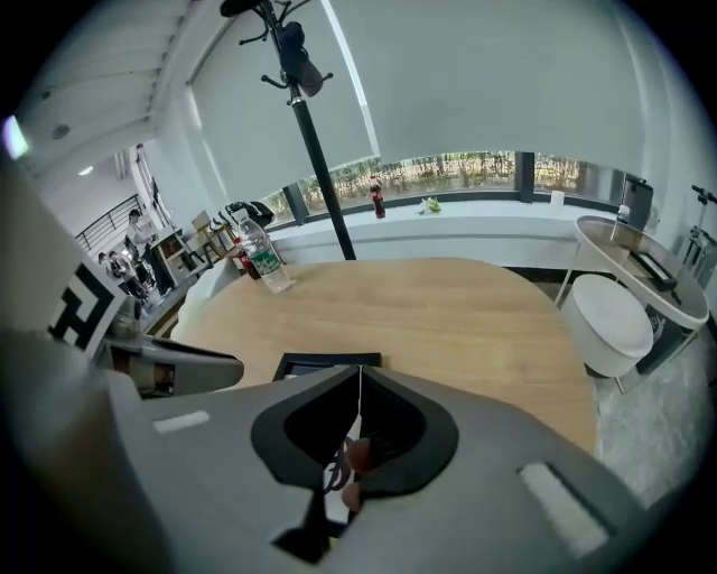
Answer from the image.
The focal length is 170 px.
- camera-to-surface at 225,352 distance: 11.6 inches.
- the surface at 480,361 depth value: 6.7 inches.
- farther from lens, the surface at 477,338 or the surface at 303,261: The surface at 303,261.
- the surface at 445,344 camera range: 8.0 inches.
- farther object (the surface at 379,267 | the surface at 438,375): The surface at 379,267.
